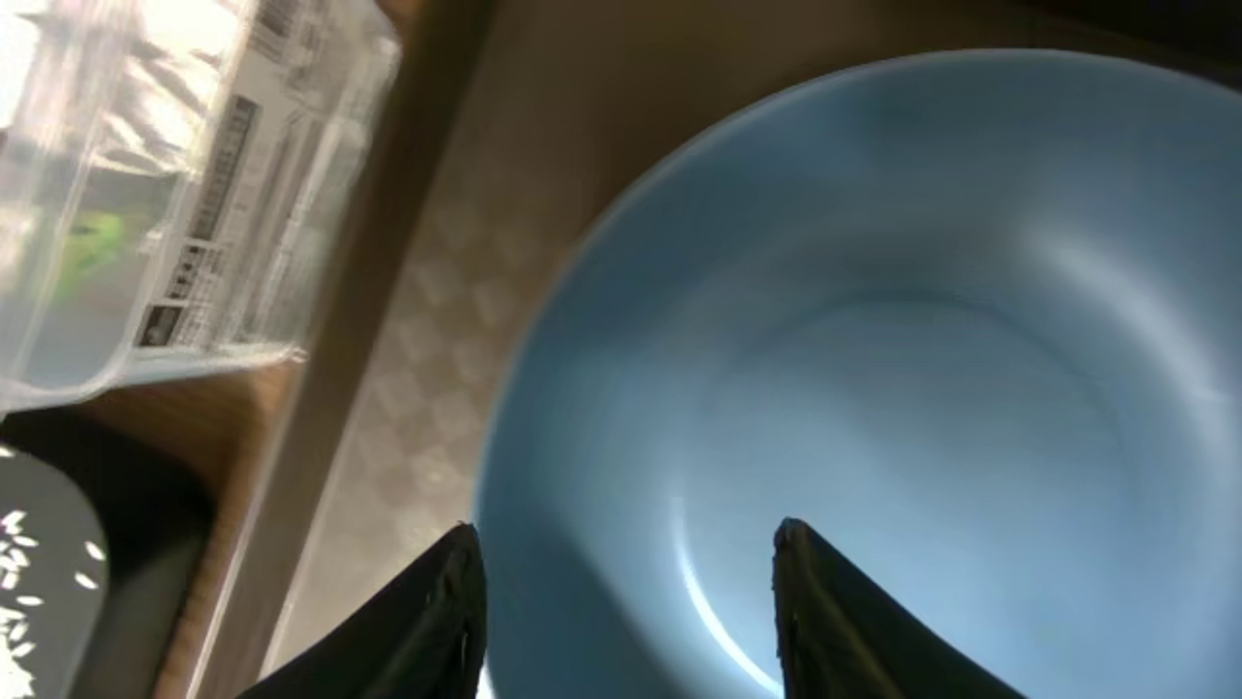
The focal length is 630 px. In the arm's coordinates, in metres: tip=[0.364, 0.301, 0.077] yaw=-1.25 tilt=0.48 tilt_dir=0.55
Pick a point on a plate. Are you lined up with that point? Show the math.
Plate: at (885, 336)
Where the gripper would land: (649, 487)
Gap right in the picture ≈ 0.063 m
Gap up in the picture ≈ 0.040 m
Picture right, in the arm's axes = (cos(yaw), sin(yaw)) = (cos(-1.25), sin(-1.25)) = (0.315, -0.949)
Picture up, in the arm's axes = (-sin(yaw), cos(yaw)) = (0.949, 0.315)
Move = gap right · picture right + gap up · picture up = 0.063 · (0.315, -0.949) + 0.040 · (0.949, 0.315) = (0.058, -0.047) m
Target = tip + move = (0.364, 0.301) + (0.058, -0.047) = (0.422, 0.254) m
Distance to move = √(0.058² + (-0.047)²) = 0.075 m
Lined up (within 0.02 m)? 0.075 ≥ 0.02, so no
